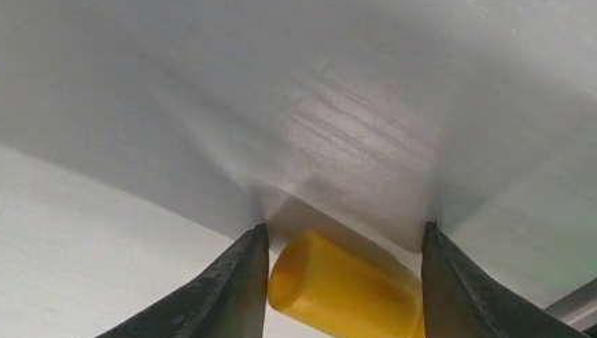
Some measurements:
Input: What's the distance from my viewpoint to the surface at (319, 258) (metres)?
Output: 0.136 m
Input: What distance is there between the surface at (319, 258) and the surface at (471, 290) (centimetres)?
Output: 4.4 cm
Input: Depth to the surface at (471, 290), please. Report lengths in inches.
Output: 3.9 in
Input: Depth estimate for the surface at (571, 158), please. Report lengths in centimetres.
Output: 12.0 cm
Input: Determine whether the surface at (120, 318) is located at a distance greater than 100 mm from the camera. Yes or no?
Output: yes
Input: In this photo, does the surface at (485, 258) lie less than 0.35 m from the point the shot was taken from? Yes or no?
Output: yes
